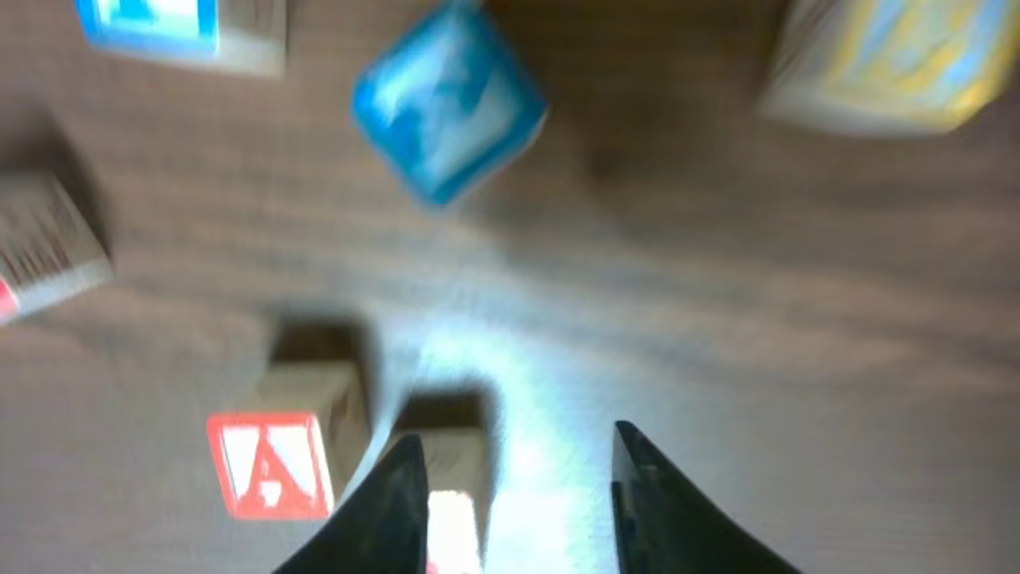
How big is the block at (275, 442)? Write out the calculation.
Real size ≈ 4.1 cm
Endpoints: (211, 445), (369, 439)
Size in pixels = √((369 − 211)² + (445 − 439)²) = 158 px
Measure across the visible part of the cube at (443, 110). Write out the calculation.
Real size ≈ 3.3 cm
Endpoints: (387, 157), (512, 53)
Size in pixels = √((512 − 387)² + (157 − 53)²) = 163 px
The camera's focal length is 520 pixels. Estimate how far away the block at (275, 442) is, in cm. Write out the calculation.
Distance from the camera = focal length × real size ÷ size in pixels = 520 × 4.1 ÷ 158 = 13.5 cm
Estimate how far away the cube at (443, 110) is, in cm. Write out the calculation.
Distance from the camera = focal length × real size ÷ size in pixels = 520 × 3.3 ÷ 163 = 10.5 cm
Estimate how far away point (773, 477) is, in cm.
15.4
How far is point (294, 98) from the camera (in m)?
0.14
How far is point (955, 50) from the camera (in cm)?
9.4
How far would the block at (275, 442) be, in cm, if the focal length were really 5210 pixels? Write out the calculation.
Distance from the camera = focal length × real size ÷ size in pixels = 5210 × 4.1 ÷ 158 = 135.2 cm
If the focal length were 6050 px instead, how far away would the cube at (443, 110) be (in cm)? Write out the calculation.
Distance from the camera = focal length × real size ÷ size in pixels = 6050 × 3.3 ÷ 163 = 122.5 cm
